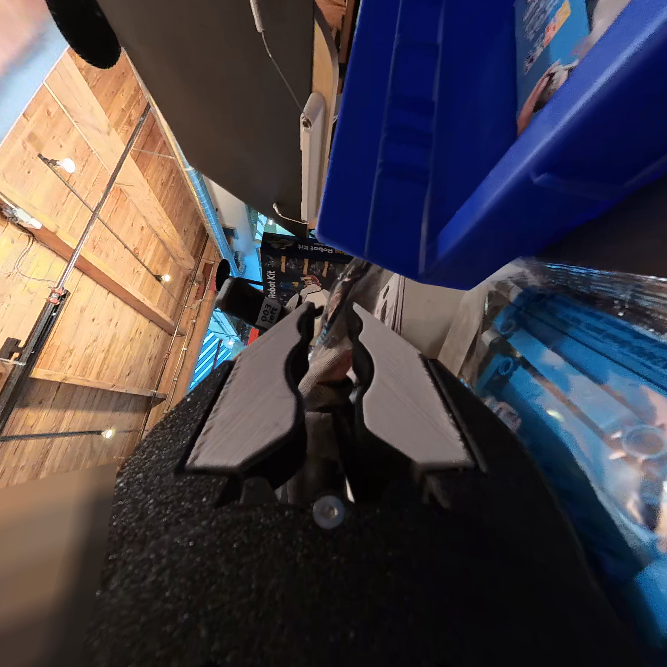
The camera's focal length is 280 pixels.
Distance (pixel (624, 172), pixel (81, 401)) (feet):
16.1
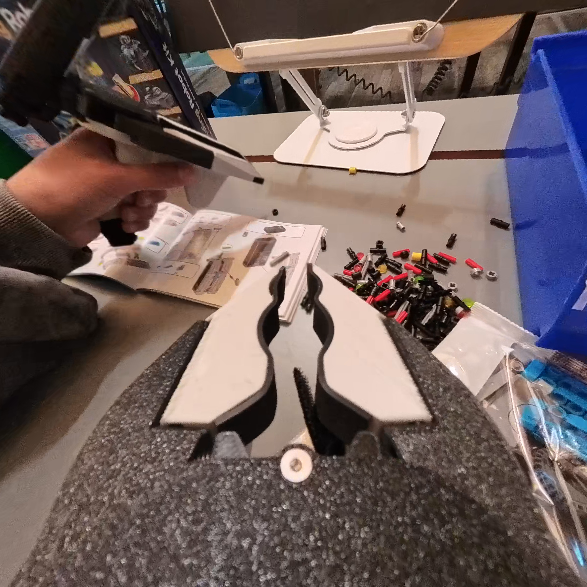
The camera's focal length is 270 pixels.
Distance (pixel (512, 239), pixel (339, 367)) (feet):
0.9
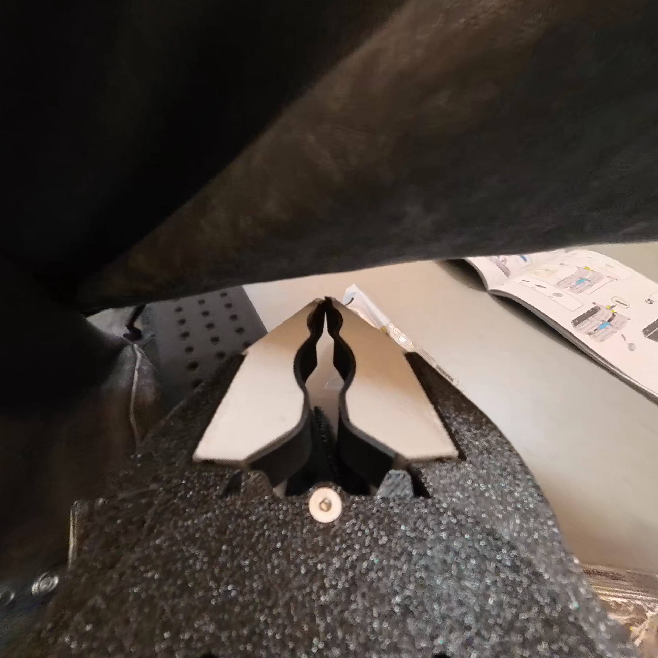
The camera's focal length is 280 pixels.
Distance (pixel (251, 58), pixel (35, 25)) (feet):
0.2
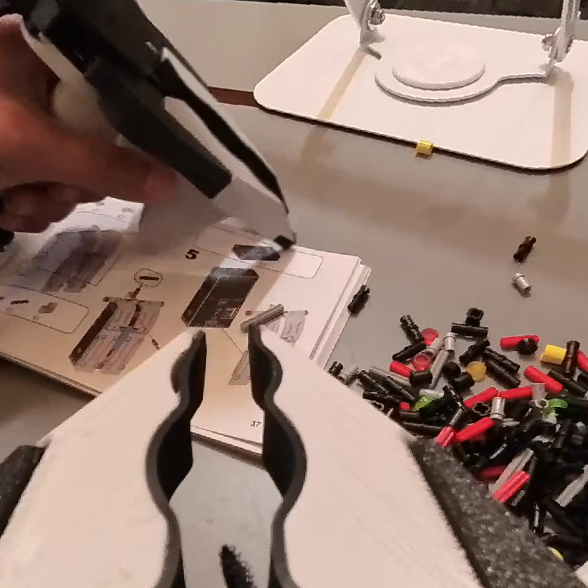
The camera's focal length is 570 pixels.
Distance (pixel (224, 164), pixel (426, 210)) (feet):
0.4
